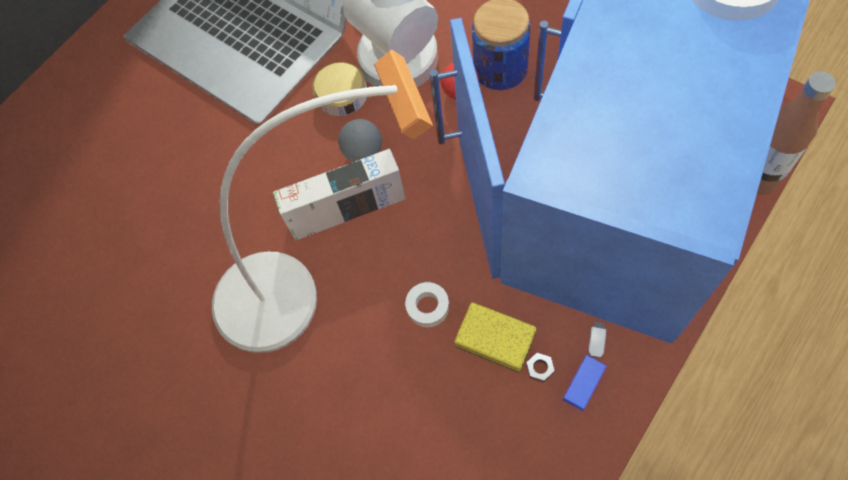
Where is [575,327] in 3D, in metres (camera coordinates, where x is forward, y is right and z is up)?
(1.022, 0.208, -0.120)

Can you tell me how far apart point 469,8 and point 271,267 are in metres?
0.558

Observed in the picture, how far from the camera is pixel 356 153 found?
3.639ft

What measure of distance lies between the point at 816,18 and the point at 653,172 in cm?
179.5

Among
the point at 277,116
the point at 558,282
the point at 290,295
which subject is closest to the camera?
the point at 277,116

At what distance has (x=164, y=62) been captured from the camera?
1257 millimetres

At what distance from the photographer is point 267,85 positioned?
1219mm

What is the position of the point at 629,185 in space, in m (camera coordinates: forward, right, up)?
(0.793, 0.219, 0.058)

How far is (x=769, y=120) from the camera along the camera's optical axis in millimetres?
812

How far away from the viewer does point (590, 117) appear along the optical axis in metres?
0.832

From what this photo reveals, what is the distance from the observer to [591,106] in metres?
0.838

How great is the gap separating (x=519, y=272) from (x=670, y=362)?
0.234 meters

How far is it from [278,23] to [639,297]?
0.764m

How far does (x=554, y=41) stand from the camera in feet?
4.009

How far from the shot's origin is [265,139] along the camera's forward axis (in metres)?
1.190

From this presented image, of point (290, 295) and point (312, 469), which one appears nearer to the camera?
point (312, 469)

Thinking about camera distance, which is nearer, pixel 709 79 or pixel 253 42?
pixel 709 79
